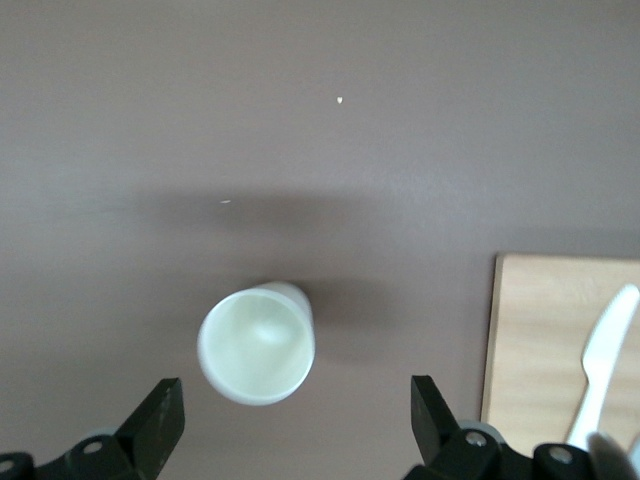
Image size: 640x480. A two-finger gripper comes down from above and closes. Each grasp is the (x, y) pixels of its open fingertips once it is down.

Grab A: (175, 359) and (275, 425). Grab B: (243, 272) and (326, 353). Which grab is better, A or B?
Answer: B

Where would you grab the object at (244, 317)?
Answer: [[220, 295], [316, 360]]

